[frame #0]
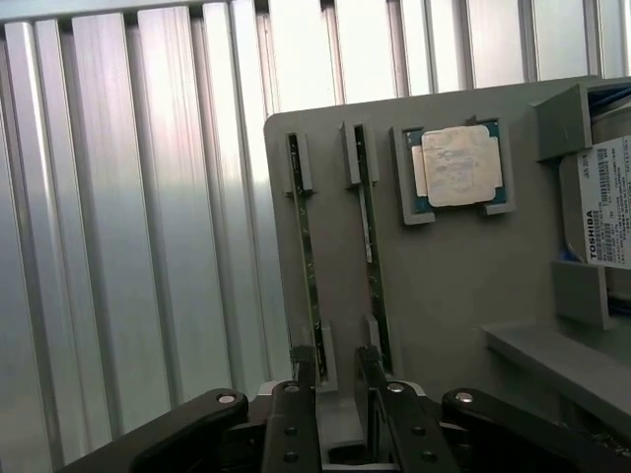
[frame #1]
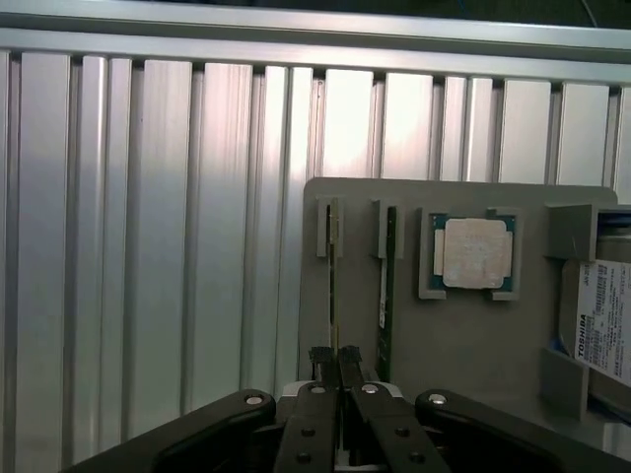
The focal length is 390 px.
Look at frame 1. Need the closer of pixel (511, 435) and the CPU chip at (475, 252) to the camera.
Pixel (511, 435).
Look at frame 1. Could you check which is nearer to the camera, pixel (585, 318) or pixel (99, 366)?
Pixel (585, 318).
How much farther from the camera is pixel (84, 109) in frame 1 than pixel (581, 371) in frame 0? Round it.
9 cm.
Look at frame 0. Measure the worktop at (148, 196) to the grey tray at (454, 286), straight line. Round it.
19 cm.
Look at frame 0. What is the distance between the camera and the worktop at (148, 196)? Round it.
24 cm.
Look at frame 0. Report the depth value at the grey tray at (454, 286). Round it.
23 cm.
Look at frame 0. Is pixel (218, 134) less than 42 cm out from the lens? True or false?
True.
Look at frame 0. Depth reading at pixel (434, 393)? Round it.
23 cm.
